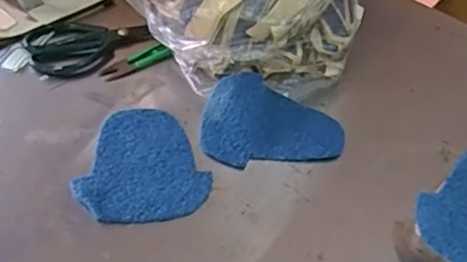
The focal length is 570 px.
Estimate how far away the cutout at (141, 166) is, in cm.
57.4
